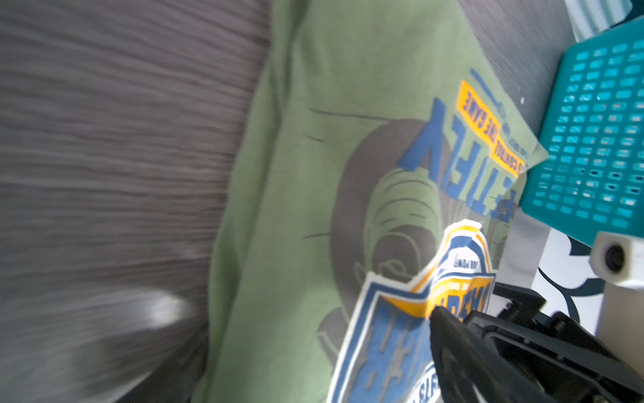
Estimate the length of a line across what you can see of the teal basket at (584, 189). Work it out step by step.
Real size: about 20.5 cm
Edge pixels: (582, 42), (582, 241)
Apparent size = 241 - 42 = 199 px
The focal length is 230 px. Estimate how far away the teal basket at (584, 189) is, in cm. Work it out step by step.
Distance from the camera = focal length * real size / apparent size = 230 * 20.5 / 199 = 23.7 cm
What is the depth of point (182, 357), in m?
0.067
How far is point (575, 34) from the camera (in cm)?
28.5
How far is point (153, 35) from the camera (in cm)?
6.1
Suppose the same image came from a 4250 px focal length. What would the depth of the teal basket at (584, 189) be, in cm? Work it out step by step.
Distance from the camera = focal length * real size / apparent size = 4250 * 20.5 / 199 = 437.8 cm
